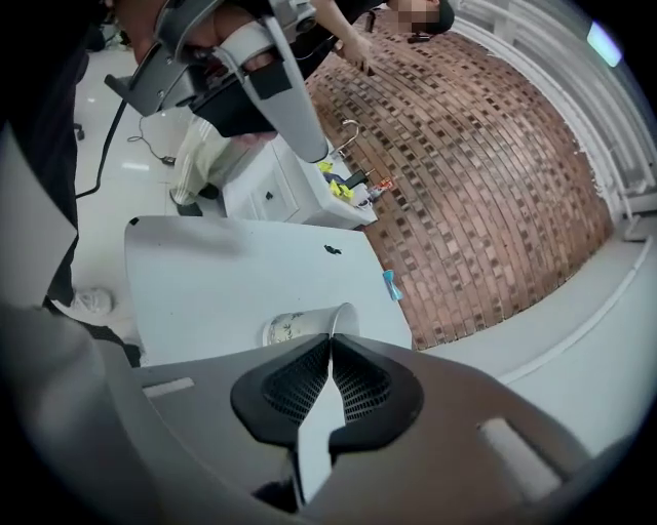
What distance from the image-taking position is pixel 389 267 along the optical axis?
2.797 feet

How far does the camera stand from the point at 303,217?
0.532m

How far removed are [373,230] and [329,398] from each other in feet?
2.733

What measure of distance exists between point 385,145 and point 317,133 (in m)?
0.977

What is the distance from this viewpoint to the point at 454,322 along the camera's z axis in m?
0.685

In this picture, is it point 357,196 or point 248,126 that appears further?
point 357,196

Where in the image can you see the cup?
[292,329]

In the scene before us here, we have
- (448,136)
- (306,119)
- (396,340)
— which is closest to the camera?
(306,119)

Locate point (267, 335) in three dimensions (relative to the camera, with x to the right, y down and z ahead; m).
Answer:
(-0.072, 0.088, 0.158)

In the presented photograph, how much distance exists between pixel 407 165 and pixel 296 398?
3.307 feet

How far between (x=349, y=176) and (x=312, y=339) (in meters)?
0.957

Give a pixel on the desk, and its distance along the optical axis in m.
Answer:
(226,276), 0.157 m

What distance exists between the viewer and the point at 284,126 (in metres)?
0.080

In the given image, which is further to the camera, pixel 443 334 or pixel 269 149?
pixel 443 334

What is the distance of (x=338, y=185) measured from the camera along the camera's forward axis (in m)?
0.580

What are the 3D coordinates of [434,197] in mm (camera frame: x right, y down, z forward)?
(549, -327, 694)

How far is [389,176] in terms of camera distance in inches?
31.34

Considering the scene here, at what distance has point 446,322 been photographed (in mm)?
708

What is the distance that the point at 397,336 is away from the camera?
526 millimetres
